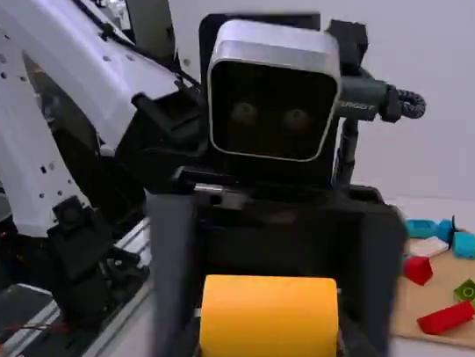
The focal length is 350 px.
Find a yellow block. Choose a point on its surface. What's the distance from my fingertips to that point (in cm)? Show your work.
Where the fingertips would meet: pixel (273, 334), depth ≈ 9.5 cm
Yellow block: pixel (268, 336), depth ≈ 7.7 cm
Ahead = object depth - fingertip depth = 7.7 - 9.5 = -1.8 cm
Right of the fingertips ≈ -0.1 cm
Down from the fingertips ≈ -0.6 cm
Total distance = √(ahead² + right² + down²) = √((-1.8)² + (-0.1)² + (-0.6)²) = 1.9 cm
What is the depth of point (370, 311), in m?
0.13
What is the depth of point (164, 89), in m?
0.26
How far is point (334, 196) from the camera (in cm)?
15.7
